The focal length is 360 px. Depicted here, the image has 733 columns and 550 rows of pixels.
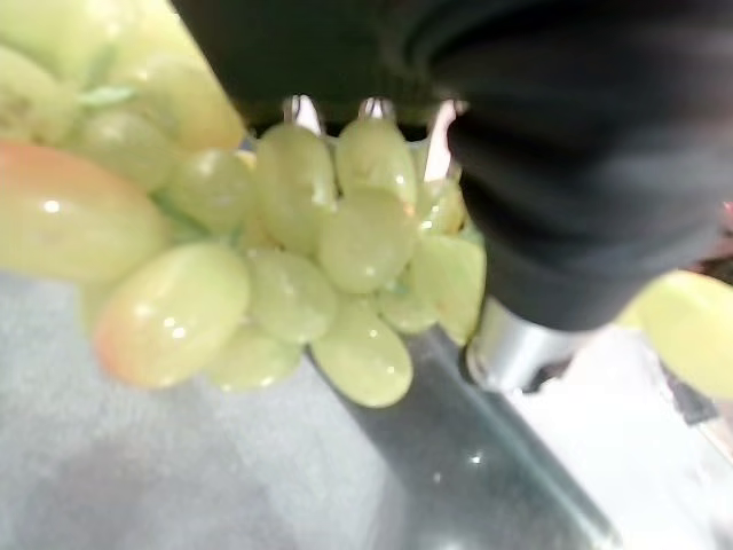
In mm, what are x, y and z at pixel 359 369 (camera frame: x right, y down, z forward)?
(-5, 24, 117)

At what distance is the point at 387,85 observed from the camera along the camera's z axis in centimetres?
7.4

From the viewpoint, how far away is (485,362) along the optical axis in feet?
0.284

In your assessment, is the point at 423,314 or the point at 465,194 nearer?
the point at 465,194

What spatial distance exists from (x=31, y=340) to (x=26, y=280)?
0.025m

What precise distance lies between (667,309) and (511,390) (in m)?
0.040

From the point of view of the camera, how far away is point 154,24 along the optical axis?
0.116m

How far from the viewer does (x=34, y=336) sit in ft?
0.433

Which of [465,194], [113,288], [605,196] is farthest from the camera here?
[113,288]

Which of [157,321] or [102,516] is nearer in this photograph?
[157,321]

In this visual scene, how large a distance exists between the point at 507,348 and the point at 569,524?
0.160 meters

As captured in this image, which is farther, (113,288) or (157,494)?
(157,494)

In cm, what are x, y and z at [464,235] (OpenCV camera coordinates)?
(3.2, -2.1, 12.6)

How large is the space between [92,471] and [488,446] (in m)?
0.164

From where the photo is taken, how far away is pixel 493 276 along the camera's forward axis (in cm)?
6.8

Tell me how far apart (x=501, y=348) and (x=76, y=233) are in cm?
9.5

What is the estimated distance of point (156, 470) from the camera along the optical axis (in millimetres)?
130

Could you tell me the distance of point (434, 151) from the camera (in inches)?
5.07

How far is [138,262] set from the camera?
0.085 m

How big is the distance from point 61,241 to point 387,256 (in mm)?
74

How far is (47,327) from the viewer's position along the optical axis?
0.440 feet

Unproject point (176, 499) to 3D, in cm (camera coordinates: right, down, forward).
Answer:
(-7.1, 7.3, 13.0)

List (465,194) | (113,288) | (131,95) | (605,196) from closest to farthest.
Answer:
(605,196), (465,194), (113,288), (131,95)
